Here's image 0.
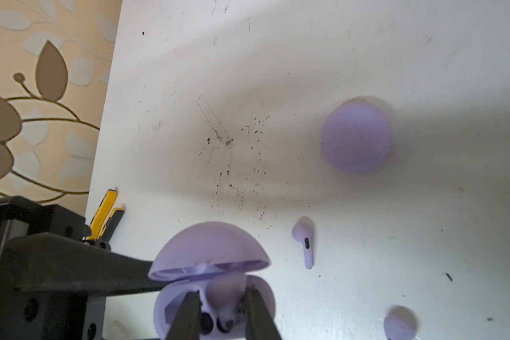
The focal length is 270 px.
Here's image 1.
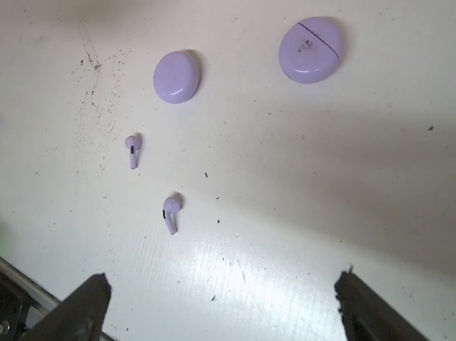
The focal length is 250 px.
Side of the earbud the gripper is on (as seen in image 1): right
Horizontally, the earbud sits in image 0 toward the right.
